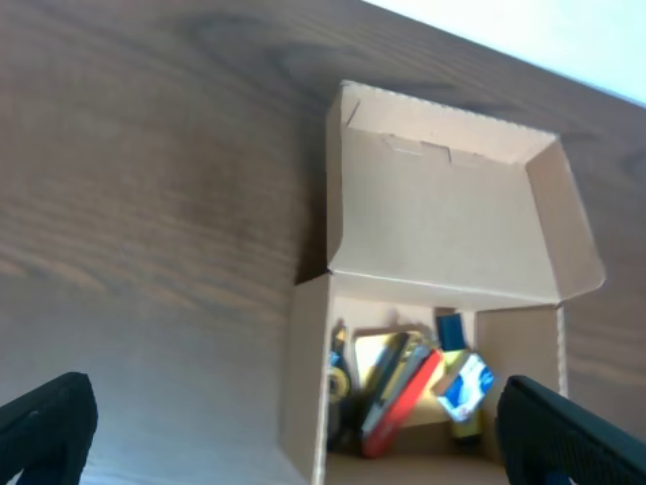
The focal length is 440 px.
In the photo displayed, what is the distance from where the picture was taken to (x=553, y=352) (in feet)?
1.13

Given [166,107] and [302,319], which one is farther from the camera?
[166,107]

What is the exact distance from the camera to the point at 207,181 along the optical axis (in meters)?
0.38

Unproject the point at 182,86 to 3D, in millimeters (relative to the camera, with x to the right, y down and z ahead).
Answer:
(-128, -141, 388)

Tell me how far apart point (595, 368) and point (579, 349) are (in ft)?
0.09

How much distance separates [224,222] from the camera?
0.38 metres

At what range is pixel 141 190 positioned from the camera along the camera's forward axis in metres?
0.36

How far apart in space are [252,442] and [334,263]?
170 millimetres

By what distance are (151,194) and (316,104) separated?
181 mm

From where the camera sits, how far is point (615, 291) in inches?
19.93

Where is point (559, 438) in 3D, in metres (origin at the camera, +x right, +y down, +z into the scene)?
(0.040, 0.034, 0.077)

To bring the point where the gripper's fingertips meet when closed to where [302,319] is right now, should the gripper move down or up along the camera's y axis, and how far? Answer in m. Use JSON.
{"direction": "down", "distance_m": 0.028}

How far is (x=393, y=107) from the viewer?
344 millimetres

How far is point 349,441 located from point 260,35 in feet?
1.25

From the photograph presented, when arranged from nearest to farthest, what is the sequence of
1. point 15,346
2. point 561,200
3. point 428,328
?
1. point 15,346
2. point 561,200
3. point 428,328

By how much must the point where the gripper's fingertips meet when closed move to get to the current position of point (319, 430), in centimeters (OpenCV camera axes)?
(0.5, 8.4, 17.8)

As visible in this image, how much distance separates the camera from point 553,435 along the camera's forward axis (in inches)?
3.10

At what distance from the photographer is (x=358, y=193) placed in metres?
0.33

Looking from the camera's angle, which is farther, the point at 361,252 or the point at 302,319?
the point at 302,319

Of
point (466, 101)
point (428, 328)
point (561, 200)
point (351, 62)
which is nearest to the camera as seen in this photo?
point (561, 200)

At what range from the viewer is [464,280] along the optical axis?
330 mm

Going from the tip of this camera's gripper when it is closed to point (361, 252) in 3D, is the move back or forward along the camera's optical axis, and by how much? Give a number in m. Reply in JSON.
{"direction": "forward", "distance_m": 0.213}

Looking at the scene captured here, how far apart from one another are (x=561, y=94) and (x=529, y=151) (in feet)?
0.68

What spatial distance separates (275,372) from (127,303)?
134 millimetres

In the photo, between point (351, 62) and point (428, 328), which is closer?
point (428, 328)

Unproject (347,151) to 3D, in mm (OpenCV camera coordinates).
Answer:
(19, -71, 344)

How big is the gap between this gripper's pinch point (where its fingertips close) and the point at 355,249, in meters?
0.22
